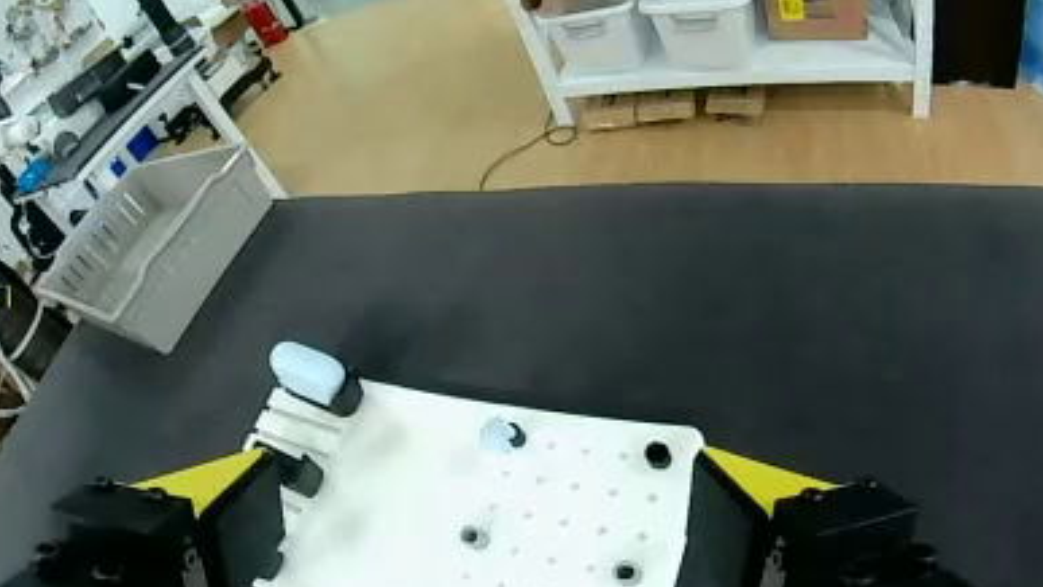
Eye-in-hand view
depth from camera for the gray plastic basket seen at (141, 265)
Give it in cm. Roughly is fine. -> 68 cm
